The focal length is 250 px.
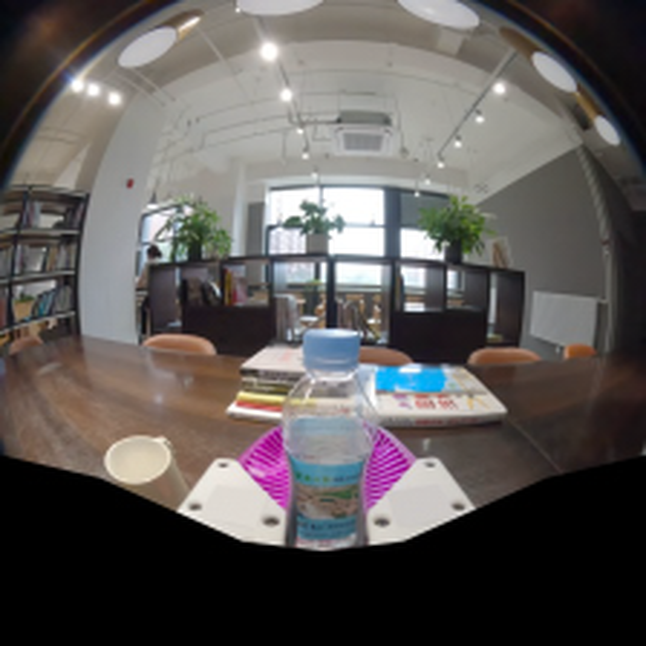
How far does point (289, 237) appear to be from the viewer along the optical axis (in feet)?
19.188

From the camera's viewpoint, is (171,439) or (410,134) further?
(410,134)

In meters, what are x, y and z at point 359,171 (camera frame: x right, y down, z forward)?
(0.811, -3.468, 5.029)

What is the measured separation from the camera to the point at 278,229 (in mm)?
5828

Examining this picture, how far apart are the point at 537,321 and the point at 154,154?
6119 mm

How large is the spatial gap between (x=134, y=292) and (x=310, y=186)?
4.890m

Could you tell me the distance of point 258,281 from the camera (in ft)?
20.202

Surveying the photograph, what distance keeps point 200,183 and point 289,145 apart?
8.149 ft

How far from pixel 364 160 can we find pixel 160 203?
5.470 meters

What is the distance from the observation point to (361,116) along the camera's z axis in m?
2.497

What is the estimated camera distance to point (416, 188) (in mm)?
5181

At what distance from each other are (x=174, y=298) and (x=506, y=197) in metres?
5.365

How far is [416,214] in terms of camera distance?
5.487 meters

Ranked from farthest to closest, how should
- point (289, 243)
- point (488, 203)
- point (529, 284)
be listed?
1. point (289, 243)
2. point (488, 203)
3. point (529, 284)

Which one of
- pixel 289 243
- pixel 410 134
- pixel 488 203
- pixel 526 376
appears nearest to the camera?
pixel 526 376

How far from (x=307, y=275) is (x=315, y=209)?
428.8cm

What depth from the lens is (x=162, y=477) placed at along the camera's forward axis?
0.495 ft

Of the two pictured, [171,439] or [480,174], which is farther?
[480,174]

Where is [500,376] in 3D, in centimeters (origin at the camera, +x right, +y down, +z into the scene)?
(54.2, 16.6, 62.0)

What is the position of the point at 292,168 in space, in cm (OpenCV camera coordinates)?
(-73.7, -364.2, 516.1)

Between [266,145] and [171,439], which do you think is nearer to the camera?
[171,439]

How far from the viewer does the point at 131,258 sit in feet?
7.502

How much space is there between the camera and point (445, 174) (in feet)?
15.277
